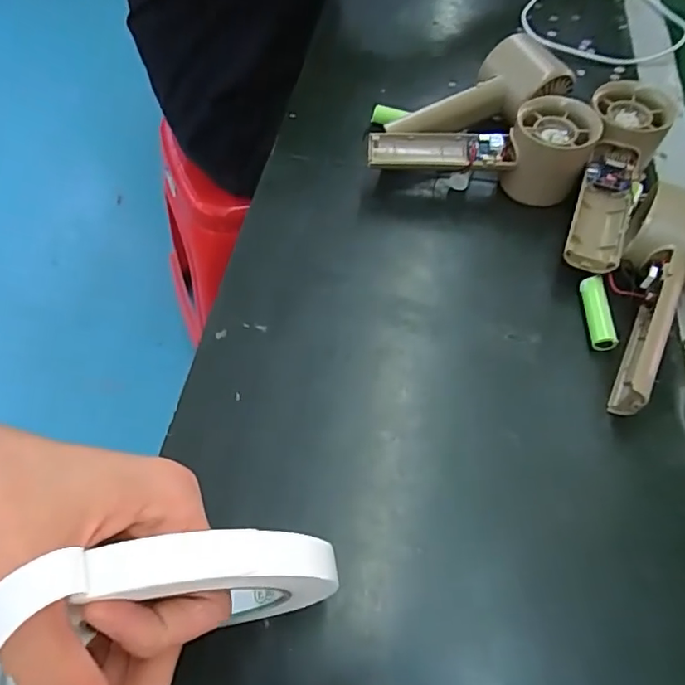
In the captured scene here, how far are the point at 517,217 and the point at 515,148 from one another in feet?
0.17

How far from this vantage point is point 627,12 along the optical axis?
1.844 ft

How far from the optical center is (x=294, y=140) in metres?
0.47

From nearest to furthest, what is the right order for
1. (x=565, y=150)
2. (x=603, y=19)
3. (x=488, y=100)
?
1. (x=565, y=150)
2. (x=488, y=100)
3. (x=603, y=19)

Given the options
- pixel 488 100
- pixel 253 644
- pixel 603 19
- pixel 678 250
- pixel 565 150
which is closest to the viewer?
pixel 253 644

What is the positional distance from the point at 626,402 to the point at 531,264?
4.63 inches

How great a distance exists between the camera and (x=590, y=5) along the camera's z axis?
1.873ft

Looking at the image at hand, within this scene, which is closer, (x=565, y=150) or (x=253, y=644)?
(x=253, y=644)

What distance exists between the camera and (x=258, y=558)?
17.9cm

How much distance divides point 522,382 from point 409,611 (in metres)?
0.15

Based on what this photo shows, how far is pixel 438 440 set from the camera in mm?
320

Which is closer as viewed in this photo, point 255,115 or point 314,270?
point 314,270

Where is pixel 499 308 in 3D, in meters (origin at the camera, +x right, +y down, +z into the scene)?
(0.105, -0.022, 0.369)

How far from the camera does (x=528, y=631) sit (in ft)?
0.89

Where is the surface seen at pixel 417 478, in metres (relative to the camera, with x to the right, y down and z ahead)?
(0.042, 0.077, 0.310)

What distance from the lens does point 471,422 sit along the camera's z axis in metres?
0.33

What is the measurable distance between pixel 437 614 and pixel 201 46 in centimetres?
66.0

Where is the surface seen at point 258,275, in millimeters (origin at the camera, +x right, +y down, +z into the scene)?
(-59, -47, 384)

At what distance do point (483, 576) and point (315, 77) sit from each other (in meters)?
0.45

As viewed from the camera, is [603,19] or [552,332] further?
[603,19]

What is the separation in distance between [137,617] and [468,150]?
366 millimetres

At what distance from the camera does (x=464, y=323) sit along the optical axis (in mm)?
362

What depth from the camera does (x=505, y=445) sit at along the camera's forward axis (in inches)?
12.59
